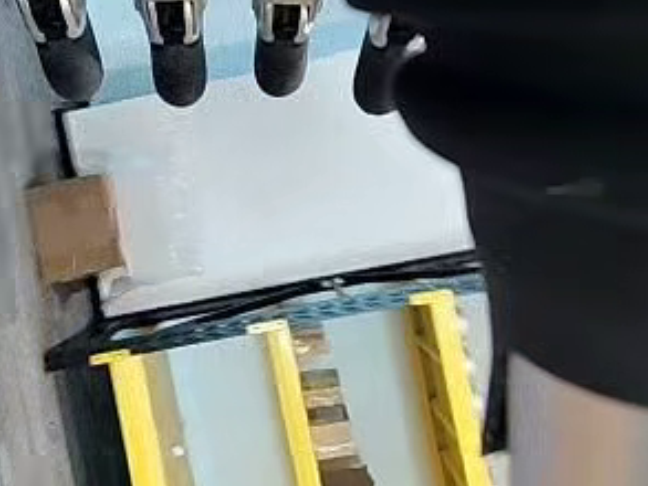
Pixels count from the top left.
Of the two, pixel x=642, y=85 and pixel x=529, y=332, the one nearest the camera is pixel x=642, y=85.
From the lens, pixel x=545, y=263 is about 3.2 in away.
The 3D distance between pixel x=545, y=263 and pixel x=584, y=120 comes to 0.7 in.
The estimated depth of pixel x=613, y=166 from the camera is 2.8 in.
Seen from the camera, pixel x=584, y=120 lies at a depth of 2.8 in.
